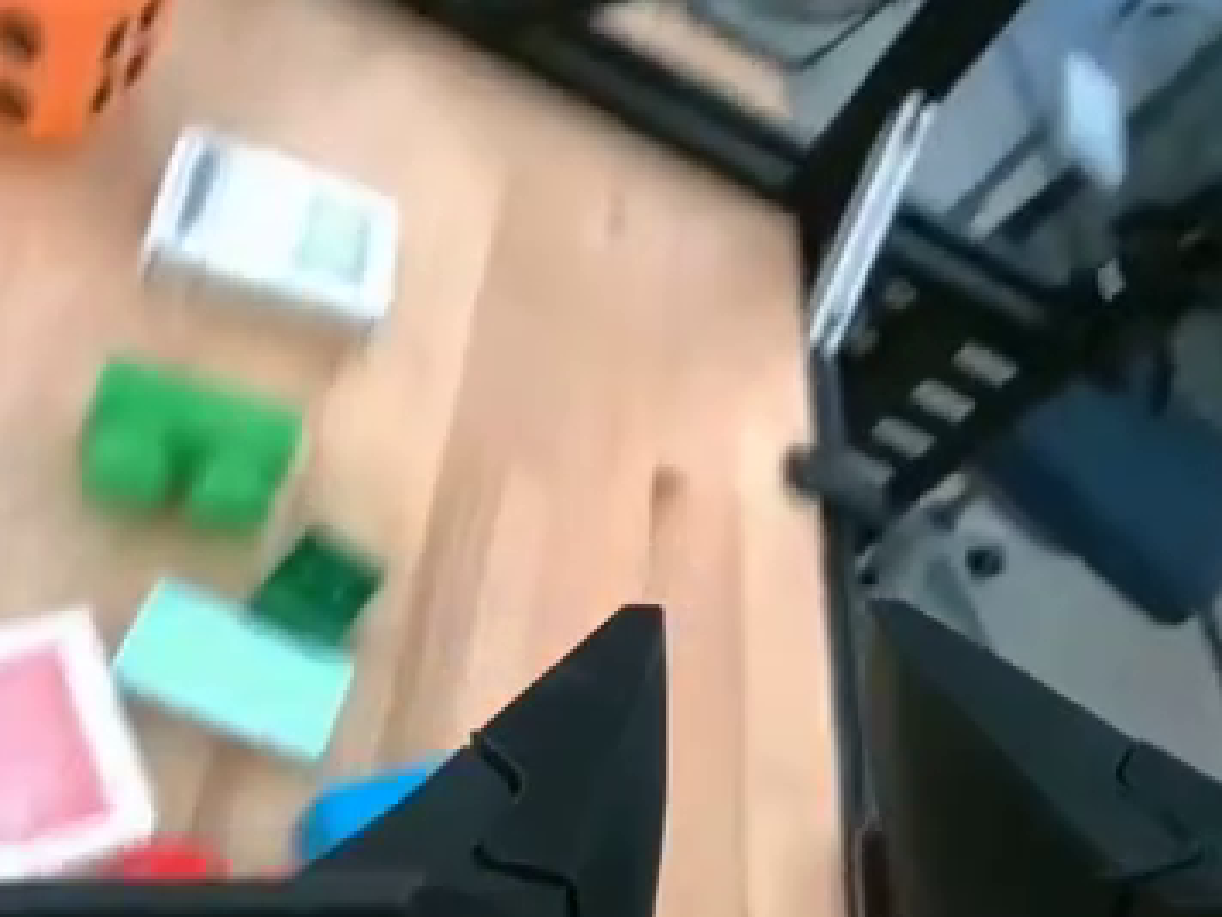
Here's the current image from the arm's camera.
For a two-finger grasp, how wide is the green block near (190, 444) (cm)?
About 4.1 centimetres

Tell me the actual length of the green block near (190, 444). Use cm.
About 6.1 centimetres

